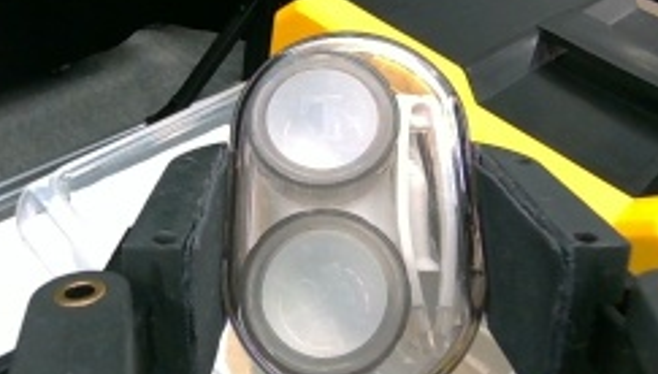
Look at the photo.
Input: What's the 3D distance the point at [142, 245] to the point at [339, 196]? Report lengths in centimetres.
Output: 3.6cm
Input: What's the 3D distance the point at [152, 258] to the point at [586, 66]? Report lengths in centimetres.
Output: 17.6cm
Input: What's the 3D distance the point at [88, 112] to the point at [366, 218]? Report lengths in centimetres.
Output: 162.1cm
